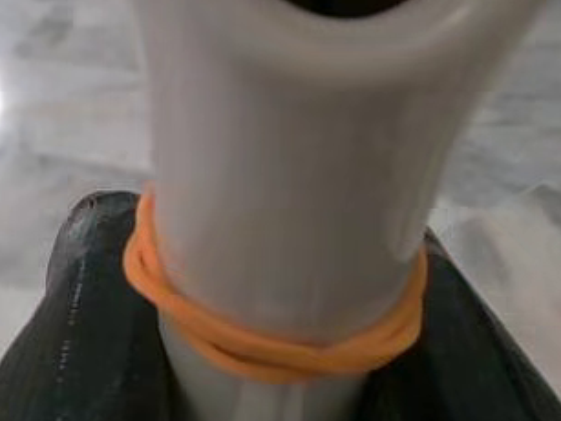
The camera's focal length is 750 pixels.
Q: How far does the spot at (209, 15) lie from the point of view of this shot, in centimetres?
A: 6.3
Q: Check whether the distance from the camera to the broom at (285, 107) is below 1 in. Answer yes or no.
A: no
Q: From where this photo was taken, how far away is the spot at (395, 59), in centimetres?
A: 6.6
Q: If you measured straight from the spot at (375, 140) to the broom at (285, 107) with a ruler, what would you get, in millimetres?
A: 10
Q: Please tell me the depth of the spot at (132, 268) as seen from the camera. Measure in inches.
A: 2.6
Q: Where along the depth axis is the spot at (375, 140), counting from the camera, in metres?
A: 0.072
